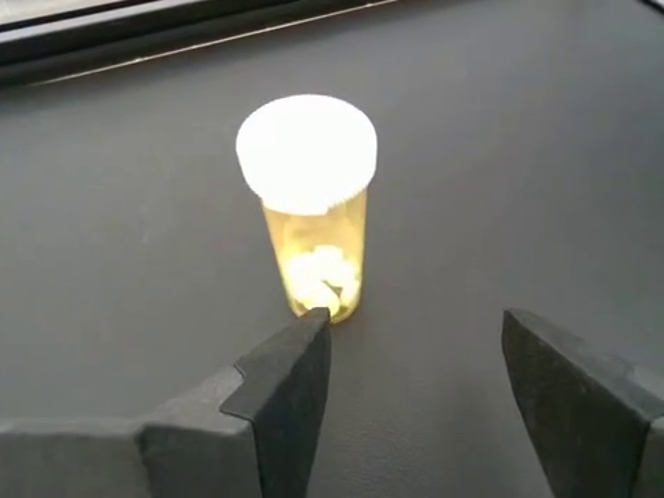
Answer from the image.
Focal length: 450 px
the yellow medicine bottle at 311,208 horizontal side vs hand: left
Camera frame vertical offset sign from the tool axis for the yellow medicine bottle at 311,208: up
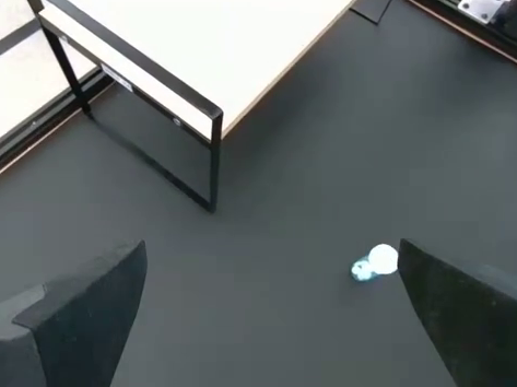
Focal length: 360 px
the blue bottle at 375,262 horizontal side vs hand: right
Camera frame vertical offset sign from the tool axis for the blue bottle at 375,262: down
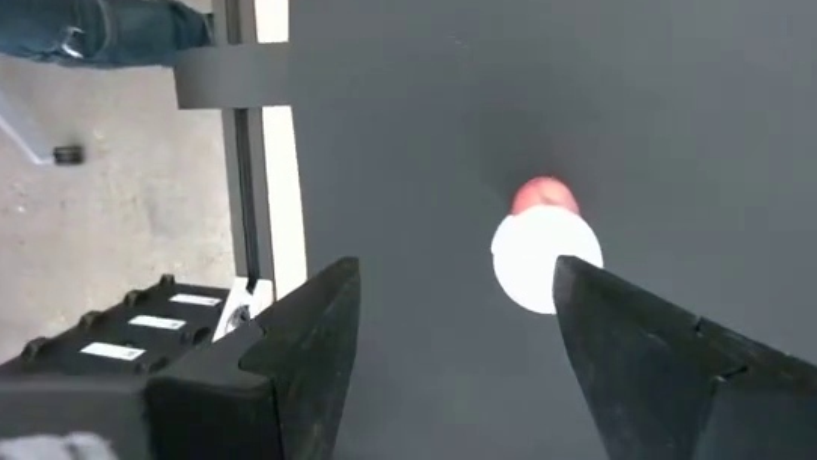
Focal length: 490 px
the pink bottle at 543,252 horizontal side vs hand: right
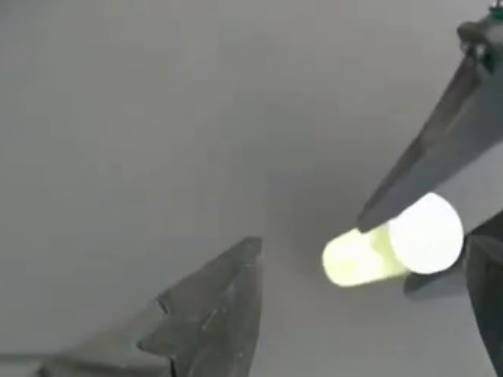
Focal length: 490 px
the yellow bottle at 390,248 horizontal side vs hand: right
